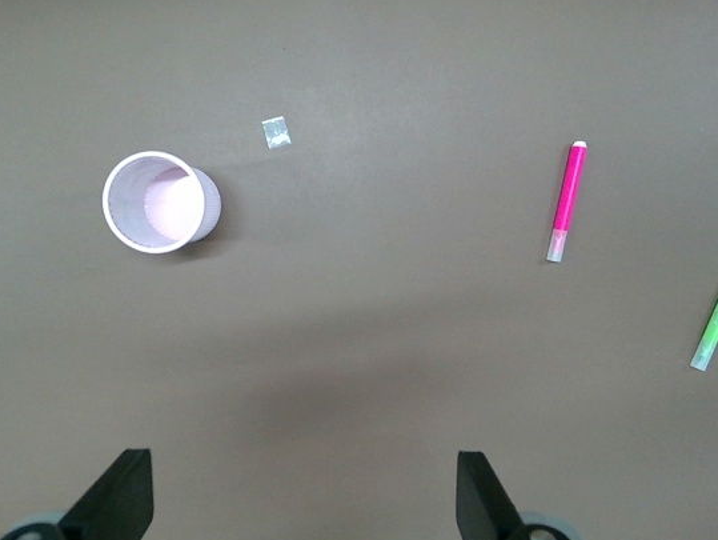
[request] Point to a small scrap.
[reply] (x=277, y=135)
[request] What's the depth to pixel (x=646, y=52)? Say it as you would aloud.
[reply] fifty-five centimetres
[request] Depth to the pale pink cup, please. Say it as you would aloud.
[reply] fifty-two centimetres
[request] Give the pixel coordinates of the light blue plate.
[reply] not found
